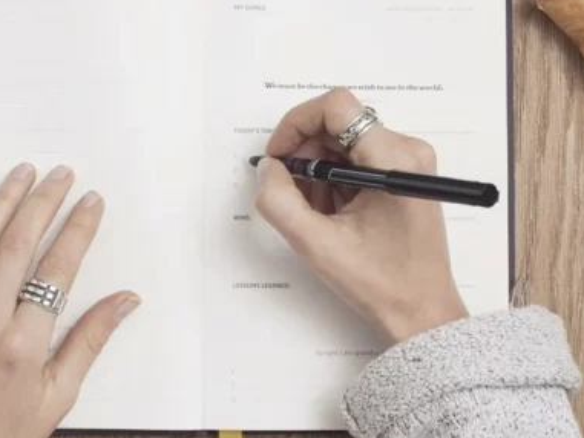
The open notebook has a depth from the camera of 0.57 m.
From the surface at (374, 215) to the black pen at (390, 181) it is 0.03 m.
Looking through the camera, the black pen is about 0.52 m away.
